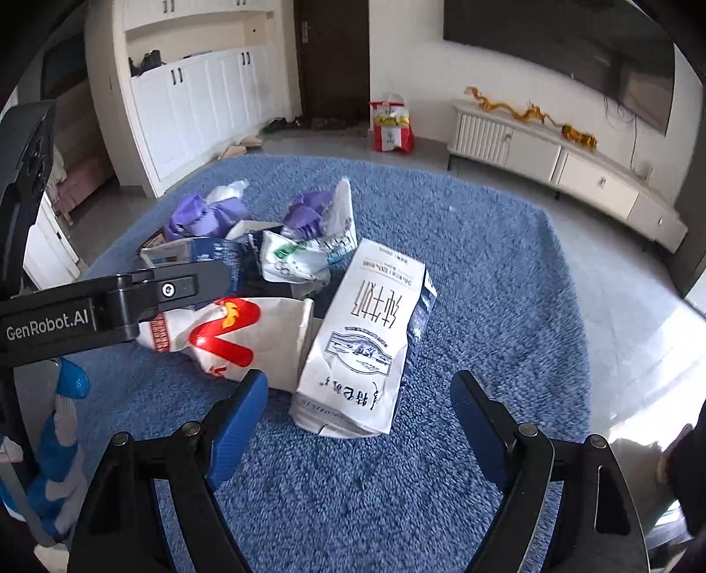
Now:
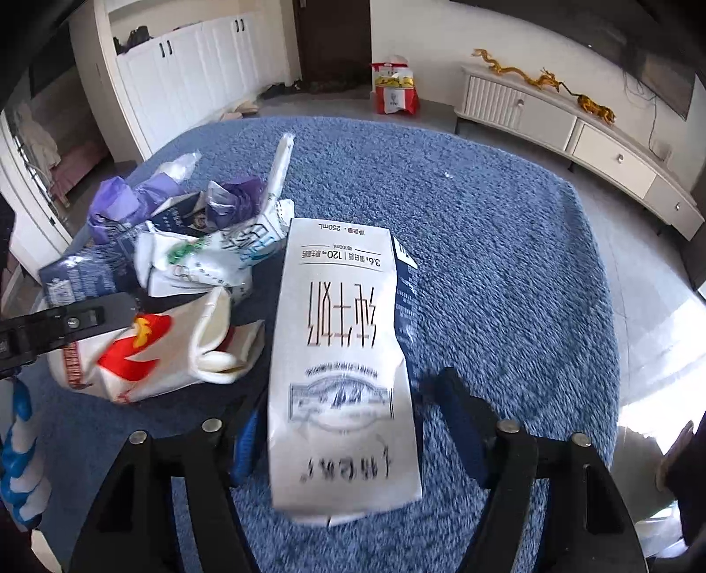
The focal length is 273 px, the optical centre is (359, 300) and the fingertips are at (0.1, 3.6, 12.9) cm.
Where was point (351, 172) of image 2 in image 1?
[380, 206]
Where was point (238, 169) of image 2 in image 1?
[286, 199]
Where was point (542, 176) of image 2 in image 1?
[522, 206]
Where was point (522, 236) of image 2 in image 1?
[506, 249]
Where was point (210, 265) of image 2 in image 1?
[301, 264]
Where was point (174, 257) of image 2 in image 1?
[283, 253]
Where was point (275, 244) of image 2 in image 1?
[350, 252]
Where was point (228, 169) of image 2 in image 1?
[276, 197]
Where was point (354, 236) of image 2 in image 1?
[400, 262]
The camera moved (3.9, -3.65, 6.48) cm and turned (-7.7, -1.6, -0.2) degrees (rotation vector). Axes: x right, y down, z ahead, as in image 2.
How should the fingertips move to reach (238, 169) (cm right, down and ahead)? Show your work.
Same point in image 1: (286, 199)
Lens distortion: too large to triangulate
Depth by eye ≈ 23.1 cm
Right of the camera ≈ -12.1 cm
Down from the camera ≈ -13.1 cm
Offset = (right, down, depth) - fingertips = (-12.1, -13.1, 23.1) - (0.1, 3.6, 12.9) = (-12.2, -16.7, 10.2) cm
If I closed now, would that point be between the fingertips? no
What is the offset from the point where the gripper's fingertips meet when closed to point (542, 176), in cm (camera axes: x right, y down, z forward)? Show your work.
Same point in image 1: (522, 206)
Lens distortion: too large to triangulate
Depth by eye ≈ 20.6 cm
Right of the camera ≈ 18.4 cm
Down from the camera ≈ -12.5 cm
Offset = (right, down, depth) - fingertips = (18.4, -12.5, 20.6) - (0.1, 3.6, 12.9) = (18.3, -16.1, 7.7) cm
If I closed now, would that point be between the fingertips? no
